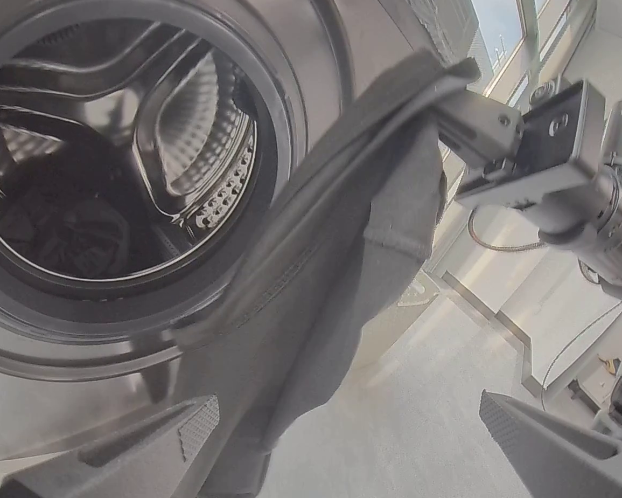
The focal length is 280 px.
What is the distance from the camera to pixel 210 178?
0.562 metres

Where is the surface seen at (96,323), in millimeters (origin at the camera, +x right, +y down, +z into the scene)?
(-229, 76, 253)

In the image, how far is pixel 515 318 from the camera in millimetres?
2111

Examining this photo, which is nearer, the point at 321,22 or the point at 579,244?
the point at 579,244

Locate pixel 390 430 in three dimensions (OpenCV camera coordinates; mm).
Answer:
(217, 522, 689)

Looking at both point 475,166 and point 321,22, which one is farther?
point 321,22

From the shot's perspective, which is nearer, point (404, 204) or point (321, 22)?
point (404, 204)

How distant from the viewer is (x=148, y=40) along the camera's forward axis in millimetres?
324

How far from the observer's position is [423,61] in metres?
0.110

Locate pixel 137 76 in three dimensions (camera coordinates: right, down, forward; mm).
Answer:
(-260, -253, 342)

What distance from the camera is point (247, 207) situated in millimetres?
327

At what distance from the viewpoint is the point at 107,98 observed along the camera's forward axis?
1.093ft

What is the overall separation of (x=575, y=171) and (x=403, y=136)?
0.078 meters

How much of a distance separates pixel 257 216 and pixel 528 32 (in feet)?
7.739

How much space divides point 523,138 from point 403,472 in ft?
2.634

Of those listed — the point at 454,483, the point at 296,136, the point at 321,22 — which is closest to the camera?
the point at 321,22

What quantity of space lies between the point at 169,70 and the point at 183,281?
322 millimetres

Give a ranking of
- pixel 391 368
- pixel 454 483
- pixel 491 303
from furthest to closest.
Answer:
pixel 491 303, pixel 391 368, pixel 454 483

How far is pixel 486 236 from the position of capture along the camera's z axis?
209.1 centimetres

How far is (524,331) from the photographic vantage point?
6.755 feet

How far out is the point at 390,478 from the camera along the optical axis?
1.804 feet

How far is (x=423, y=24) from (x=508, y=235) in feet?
7.746

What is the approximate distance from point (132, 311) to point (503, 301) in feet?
8.574
